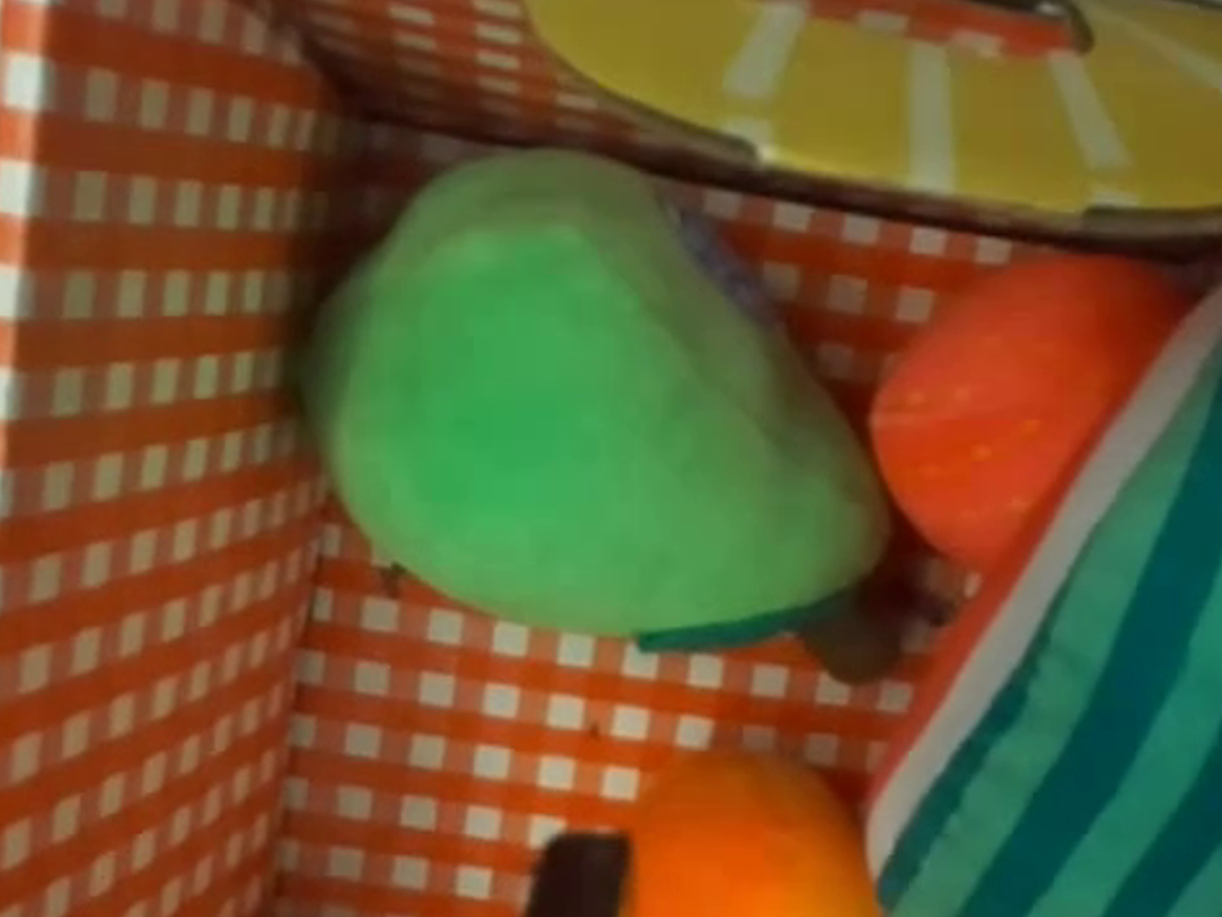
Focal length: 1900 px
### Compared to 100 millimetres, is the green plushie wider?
no

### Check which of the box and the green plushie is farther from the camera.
box

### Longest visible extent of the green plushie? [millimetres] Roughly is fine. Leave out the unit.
82

